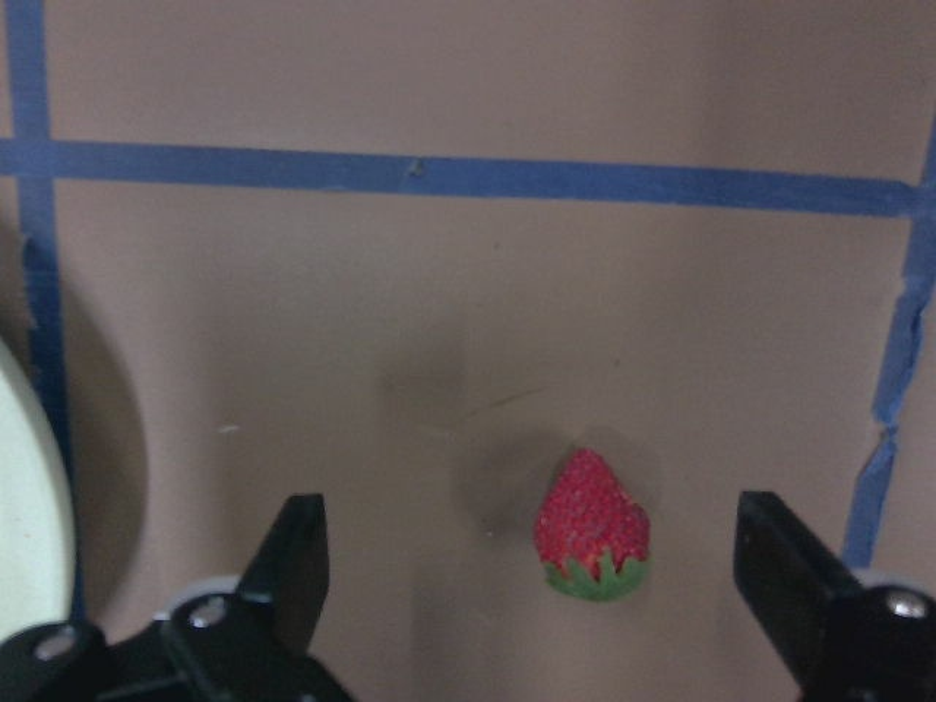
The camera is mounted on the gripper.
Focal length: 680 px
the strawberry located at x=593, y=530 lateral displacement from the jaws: right 1.8 centimetres
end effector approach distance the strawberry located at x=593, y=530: 2.2 centimetres
